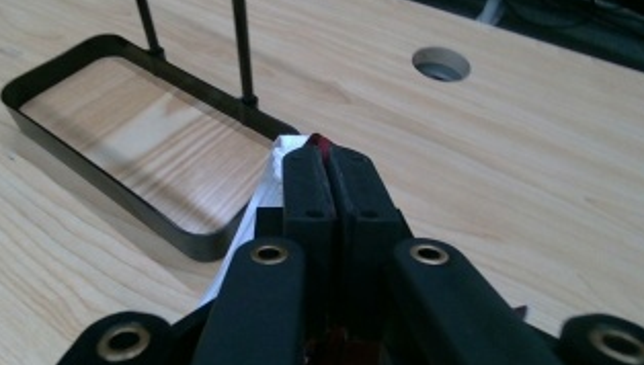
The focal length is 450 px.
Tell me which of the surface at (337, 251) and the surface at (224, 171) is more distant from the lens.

It would be the surface at (224, 171).

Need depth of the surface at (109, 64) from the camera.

It's about 33.9 centimetres away.

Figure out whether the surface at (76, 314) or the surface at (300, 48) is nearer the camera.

The surface at (76, 314) is closest.

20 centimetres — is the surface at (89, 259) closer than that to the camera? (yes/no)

no

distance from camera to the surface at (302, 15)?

About 42.1 centimetres.

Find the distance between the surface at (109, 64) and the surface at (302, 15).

Just about 18.3 centimetres.

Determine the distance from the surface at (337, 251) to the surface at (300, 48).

Around 33.1 centimetres, point to point.

